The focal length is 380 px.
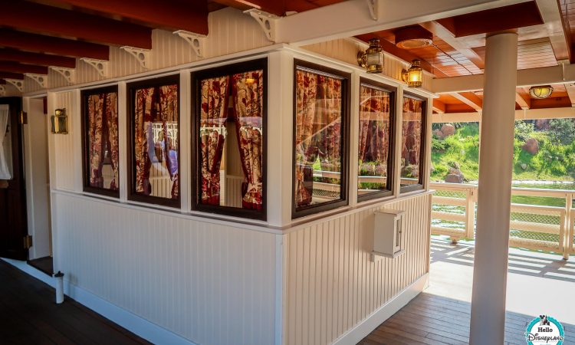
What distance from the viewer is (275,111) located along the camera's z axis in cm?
239

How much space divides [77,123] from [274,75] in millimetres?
2713

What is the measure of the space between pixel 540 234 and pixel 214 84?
5731 mm

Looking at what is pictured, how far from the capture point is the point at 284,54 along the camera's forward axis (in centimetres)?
233

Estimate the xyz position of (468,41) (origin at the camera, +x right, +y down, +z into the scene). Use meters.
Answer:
(1.39, -1.00, 2.89)

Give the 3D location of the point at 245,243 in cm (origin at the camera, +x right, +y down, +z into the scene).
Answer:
(-28, 48, 257)

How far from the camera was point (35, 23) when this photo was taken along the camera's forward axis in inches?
98.3

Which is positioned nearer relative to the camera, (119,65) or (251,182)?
(251,182)

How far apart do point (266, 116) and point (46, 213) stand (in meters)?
4.20

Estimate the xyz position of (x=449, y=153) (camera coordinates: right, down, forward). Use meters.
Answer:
(7.23, -0.84, 16.86)

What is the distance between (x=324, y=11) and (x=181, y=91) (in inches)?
52.2

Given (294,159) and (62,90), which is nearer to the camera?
(294,159)

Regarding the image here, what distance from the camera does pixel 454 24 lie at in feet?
9.09

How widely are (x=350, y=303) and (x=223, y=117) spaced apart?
1828mm

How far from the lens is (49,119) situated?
14.1 feet

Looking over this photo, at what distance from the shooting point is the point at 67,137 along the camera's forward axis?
4223 millimetres

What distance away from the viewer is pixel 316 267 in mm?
2695

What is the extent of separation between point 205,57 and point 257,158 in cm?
84

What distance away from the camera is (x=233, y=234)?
2631mm

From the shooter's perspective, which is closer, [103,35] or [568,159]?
[103,35]

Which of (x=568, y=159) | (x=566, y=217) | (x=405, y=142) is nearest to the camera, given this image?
(x=405, y=142)

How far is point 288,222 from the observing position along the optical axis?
8.05 ft

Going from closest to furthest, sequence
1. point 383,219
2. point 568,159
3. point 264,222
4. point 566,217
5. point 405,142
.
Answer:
point 264,222 < point 383,219 < point 405,142 < point 566,217 < point 568,159
